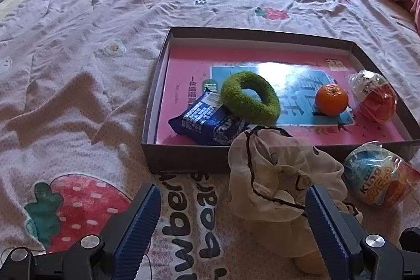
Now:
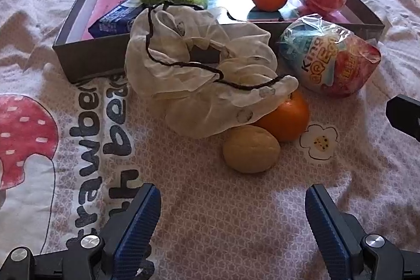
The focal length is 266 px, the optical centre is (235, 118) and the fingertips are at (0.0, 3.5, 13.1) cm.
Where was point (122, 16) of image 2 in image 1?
[207, 118]
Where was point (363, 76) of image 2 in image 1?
[404, 195]
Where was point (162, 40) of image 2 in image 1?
[258, 168]
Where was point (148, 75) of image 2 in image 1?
[252, 207]
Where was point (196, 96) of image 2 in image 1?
[287, 225]
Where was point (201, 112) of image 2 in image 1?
[290, 238]
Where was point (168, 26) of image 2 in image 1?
[263, 155]
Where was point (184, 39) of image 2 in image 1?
[276, 167]
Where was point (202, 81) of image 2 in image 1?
[294, 215]
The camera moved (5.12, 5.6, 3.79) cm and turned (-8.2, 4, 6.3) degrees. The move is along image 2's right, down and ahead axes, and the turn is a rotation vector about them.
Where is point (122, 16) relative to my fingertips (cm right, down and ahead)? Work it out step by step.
Same point in image 1: (207, 118)
Lens distortion: too large to triangulate
Depth by eye ≈ 20.0 cm
Right of the camera ≈ -9.6 cm
Down from the camera ≈ -8.7 cm
Offset = (right, down, depth) - fingertips = (-9.6, -8.7, 20.0) - (0.0, 3.5, 13.1) = (-9.6, -12.2, 6.9) cm
Is that point where the fingertips would close? no
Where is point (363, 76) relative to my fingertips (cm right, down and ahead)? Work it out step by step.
Same point in image 1: (404, 195)
Lens distortion: too large to triangulate
Depth by eye ≈ 17.9 cm
Right of the camera ≈ 9.5 cm
Down from the camera ≈ -3.2 cm
Offset = (right, down, depth) - fingertips = (9.5, -3.2, 17.9) - (0.0, 3.5, 13.1) = (9.5, -6.7, 4.8) cm
Is that point where the fingertips would close? no
